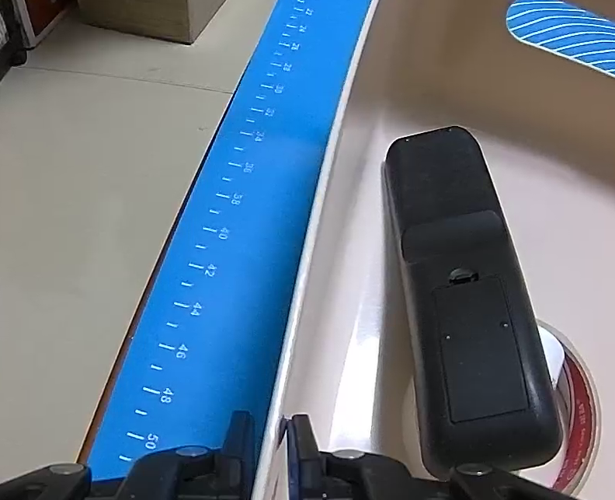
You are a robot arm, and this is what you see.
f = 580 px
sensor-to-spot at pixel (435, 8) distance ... 261 mm.
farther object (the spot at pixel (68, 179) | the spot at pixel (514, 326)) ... The spot at pixel (68, 179).
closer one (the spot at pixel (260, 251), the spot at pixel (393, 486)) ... The spot at pixel (393, 486).
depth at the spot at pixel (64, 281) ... 745 mm.
